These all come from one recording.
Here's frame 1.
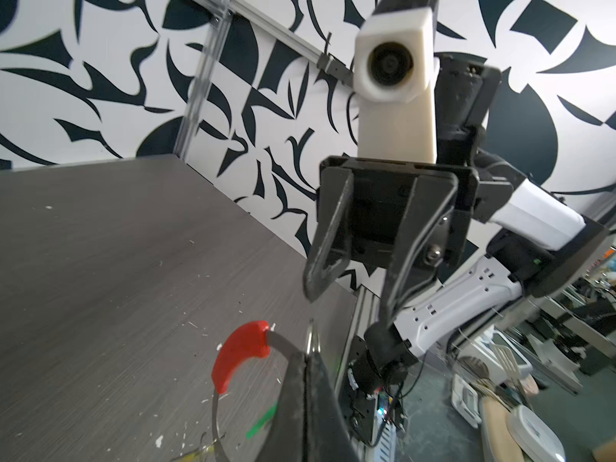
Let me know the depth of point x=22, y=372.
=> 29 centimetres.
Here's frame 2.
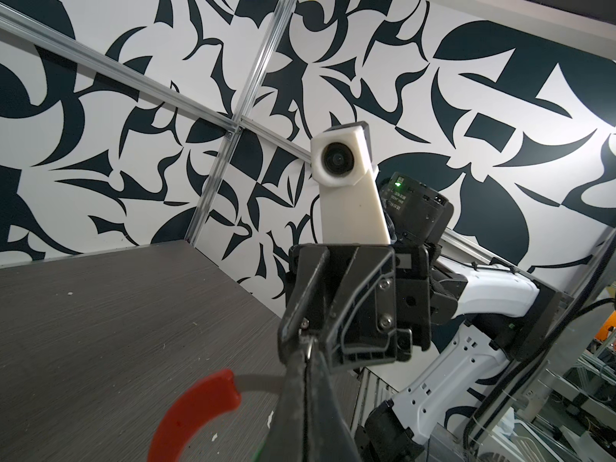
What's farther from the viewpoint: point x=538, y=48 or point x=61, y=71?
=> Point x=538, y=48.
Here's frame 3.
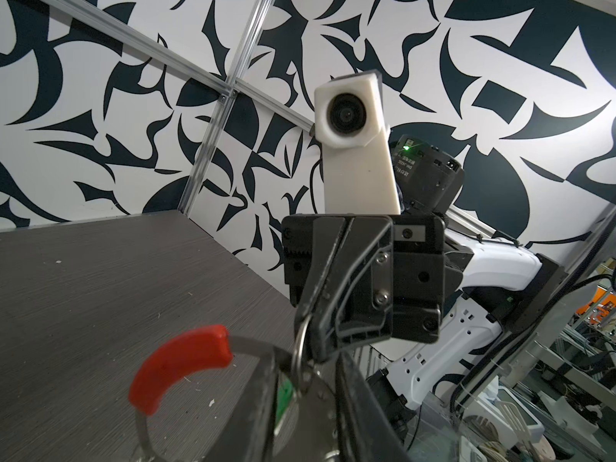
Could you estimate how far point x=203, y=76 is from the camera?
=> 69 centimetres.
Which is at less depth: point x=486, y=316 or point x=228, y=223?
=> Point x=486, y=316.
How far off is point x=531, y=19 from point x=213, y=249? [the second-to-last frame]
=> 109 centimetres.
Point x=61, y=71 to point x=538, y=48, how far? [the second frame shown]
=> 101 centimetres.
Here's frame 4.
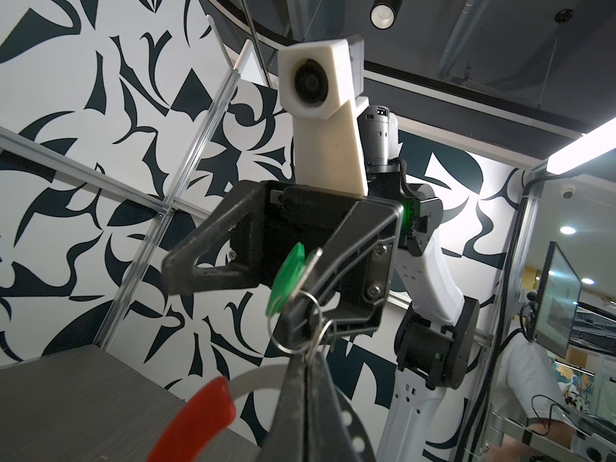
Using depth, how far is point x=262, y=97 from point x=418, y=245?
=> 84 centimetres.
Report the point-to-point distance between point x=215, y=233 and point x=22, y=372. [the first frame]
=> 39 centimetres.
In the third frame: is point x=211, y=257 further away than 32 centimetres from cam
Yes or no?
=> Yes.
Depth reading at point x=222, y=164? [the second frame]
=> 90 centimetres.
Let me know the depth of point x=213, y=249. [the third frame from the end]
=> 96 centimetres.
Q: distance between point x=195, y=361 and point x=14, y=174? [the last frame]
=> 59 centimetres.
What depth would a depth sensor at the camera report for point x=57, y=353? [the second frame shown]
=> 42 centimetres.
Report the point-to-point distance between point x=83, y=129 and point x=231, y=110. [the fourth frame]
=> 47 centimetres.
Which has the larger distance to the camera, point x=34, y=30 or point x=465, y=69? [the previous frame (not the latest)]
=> Point x=465, y=69.
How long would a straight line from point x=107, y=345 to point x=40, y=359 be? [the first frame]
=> 6 centimetres.
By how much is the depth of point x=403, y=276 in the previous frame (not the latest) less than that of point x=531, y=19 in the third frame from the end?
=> 44 centimetres.
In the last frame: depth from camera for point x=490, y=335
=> 69 centimetres.
